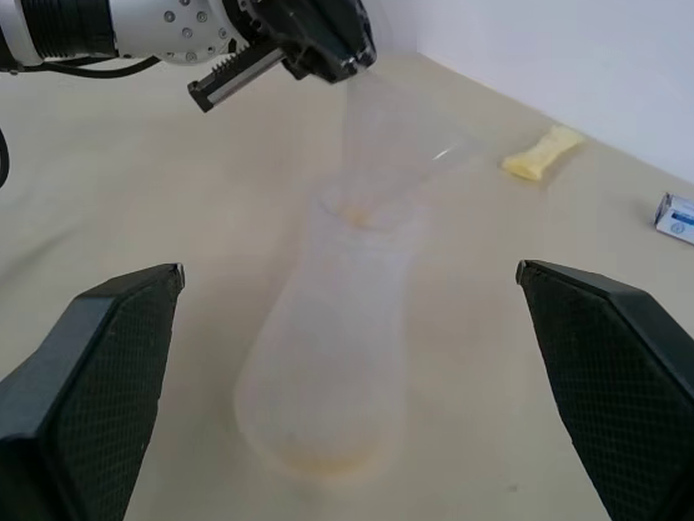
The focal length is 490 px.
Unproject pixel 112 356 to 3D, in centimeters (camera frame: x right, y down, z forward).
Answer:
(-3.2, 1.3, 6.7)

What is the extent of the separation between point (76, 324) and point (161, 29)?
23.3 centimetres

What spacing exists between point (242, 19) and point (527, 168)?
43.4cm

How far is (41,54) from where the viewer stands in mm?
243

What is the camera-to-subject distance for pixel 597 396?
0.075 meters

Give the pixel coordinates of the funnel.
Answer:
[402,128]

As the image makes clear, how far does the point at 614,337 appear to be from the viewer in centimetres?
7.1

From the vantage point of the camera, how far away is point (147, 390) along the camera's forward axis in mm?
79

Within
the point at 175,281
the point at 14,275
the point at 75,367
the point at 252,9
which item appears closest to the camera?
the point at 75,367

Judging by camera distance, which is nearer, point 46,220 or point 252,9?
point 252,9

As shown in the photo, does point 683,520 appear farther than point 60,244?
No

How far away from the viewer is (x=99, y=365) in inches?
2.50

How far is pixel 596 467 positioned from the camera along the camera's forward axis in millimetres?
76

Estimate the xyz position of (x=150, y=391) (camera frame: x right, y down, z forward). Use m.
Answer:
(-0.033, 0.022, 0.081)

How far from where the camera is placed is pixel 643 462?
66 mm

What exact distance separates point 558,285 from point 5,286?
0.326 m

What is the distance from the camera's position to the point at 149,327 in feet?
0.267

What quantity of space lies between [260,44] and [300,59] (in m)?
0.020
